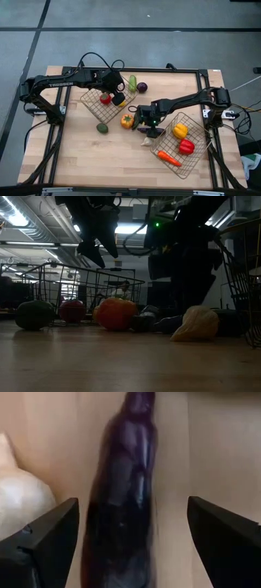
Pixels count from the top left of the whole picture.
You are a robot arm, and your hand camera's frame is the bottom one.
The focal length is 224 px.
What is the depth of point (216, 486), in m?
0.113
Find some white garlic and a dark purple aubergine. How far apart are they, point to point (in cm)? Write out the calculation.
White garlic: at (3, 499), depth: about 10.4 cm
Dark purple aubergine: at (124, 485), depth: about 9.8 cm
Offset in the image plane: about 5.7 cm
Depth offset = 10.4 - 9.8 = 0.6 cm
Straight-line distance = sqrt(offset in the image plane^2 + depth offset^2) = sqrt(5.7^2 + 0.6^2) = 5.7 cm
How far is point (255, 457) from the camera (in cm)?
10.6
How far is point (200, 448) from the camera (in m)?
0.112
